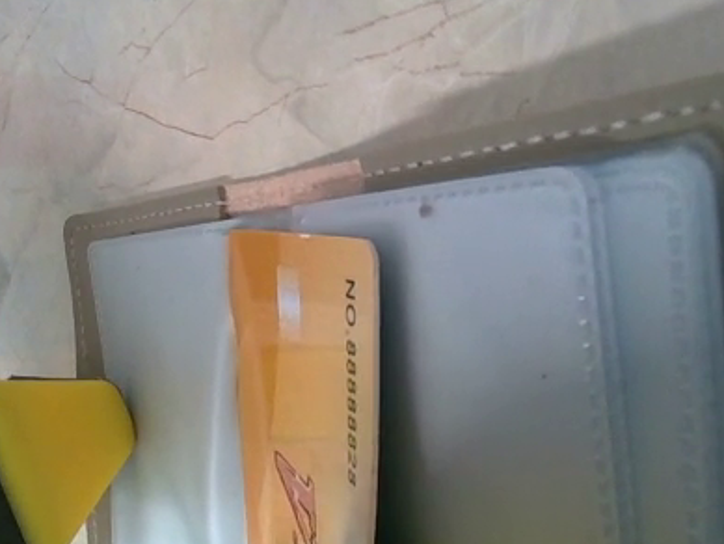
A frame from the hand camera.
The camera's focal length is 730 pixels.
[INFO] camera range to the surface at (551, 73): 87 mm
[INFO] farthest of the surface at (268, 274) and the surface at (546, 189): the surface at (268, 274)
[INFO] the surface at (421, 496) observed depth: 92 mm
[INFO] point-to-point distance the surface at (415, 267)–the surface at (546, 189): 20 mm
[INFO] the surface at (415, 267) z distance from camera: 90 mm
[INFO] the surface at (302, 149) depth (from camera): 117 mm
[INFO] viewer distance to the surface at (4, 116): 192 mm
